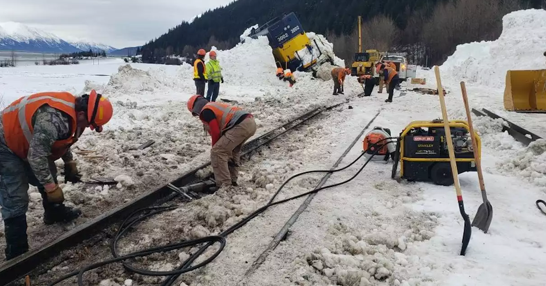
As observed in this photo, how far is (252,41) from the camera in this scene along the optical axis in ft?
72.0

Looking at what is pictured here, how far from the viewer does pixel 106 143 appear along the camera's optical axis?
7.36 m

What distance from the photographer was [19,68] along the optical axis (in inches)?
1476

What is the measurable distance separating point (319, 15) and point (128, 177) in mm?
79770

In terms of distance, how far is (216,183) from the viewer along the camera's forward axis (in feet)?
17.0

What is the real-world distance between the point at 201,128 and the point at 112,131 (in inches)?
78.4

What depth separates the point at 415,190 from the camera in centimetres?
513

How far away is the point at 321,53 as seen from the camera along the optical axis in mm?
21917

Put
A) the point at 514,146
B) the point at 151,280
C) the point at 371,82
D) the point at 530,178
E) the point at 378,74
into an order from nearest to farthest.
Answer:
the point at 151,280, the point at 530,178, the point at 514,146, the point at 371,82, the point at 378,74

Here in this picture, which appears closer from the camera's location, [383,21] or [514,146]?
[514,146]

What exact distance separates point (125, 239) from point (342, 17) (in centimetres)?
7456

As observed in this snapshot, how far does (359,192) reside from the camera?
5096 mm

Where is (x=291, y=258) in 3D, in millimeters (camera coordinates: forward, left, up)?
(3392, -165, -1042)

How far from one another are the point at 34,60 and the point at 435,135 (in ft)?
246

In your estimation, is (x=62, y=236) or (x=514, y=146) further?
(x=514, y=146)

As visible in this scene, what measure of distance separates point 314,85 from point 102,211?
16016mm

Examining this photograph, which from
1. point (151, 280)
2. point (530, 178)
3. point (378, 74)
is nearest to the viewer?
point (151, 280)

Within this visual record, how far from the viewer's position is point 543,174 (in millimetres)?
5317

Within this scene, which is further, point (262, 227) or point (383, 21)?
point (383, 21)

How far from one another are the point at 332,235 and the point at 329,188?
1.50m

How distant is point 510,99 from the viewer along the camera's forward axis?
855cm

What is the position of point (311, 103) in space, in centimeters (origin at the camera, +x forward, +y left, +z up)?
(1403, -143, 147)

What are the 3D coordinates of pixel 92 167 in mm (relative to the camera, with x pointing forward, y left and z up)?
(5995, 2913, -394)
